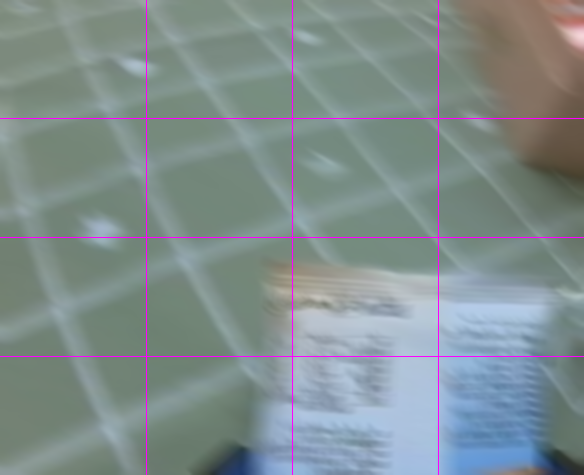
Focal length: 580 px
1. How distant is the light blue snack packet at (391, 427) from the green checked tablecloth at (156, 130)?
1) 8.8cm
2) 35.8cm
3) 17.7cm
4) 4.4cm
3
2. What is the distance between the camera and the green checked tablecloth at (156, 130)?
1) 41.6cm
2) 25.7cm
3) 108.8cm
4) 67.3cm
2
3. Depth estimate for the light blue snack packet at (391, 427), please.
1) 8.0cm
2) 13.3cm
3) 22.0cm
2
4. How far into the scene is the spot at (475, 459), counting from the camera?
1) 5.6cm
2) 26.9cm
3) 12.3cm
3
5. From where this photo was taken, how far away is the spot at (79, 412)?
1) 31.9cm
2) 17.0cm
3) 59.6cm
2
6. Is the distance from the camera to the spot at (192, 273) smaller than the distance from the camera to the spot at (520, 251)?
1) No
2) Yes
2
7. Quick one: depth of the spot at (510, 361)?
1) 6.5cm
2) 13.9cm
2
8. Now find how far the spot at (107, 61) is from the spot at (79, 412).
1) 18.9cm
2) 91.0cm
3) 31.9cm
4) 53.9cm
1
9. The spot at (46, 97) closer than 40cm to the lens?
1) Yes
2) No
1
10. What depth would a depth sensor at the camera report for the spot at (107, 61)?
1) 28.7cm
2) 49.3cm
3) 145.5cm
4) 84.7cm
1
